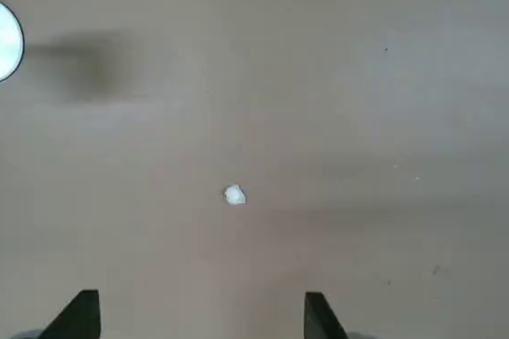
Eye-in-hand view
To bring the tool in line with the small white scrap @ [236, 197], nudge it right.
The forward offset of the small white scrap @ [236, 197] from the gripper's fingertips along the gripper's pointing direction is 0.448 meters.
